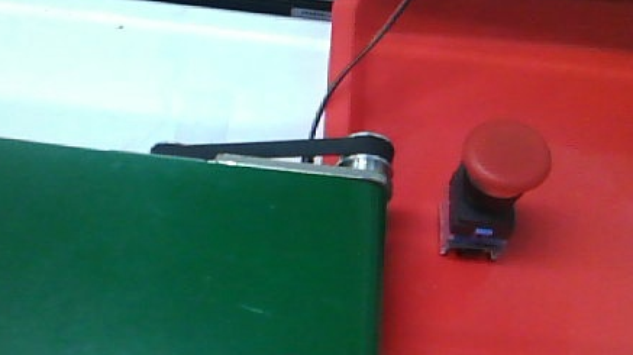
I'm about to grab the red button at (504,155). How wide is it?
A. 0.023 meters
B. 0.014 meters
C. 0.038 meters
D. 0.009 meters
C. 0.038 meters
